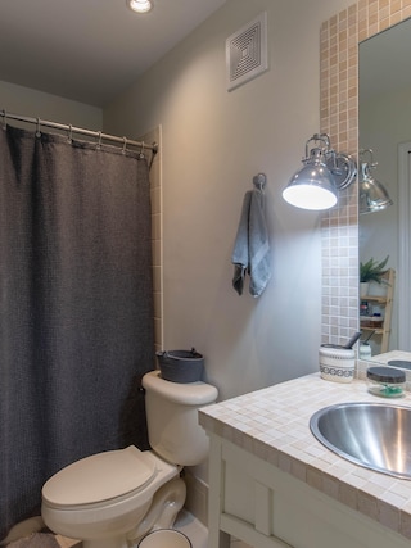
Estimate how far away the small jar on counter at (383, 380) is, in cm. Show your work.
Edges: (366, 379), (405, 379)
Physical span: about 10.6 cm
Apparent span = 405 - 366 = 39 px
Focal length: about 360 px
Depth = focal length * physical span / apparent span = 360 * 10.6 / 39 = 97.8 cm
